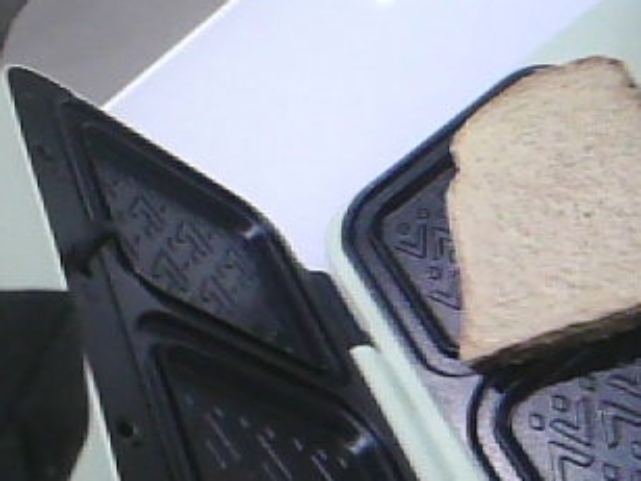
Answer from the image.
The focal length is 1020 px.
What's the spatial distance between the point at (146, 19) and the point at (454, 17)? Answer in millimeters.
approximately 817 mm
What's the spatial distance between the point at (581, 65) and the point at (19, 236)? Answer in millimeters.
approximately 261 mm
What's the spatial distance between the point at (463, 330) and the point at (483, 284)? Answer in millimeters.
approximately 22 mm
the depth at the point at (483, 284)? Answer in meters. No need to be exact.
approximately 0.42 m
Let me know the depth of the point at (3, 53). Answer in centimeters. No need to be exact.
approximately 150 cm
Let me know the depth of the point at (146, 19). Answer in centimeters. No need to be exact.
approximately 136 cm
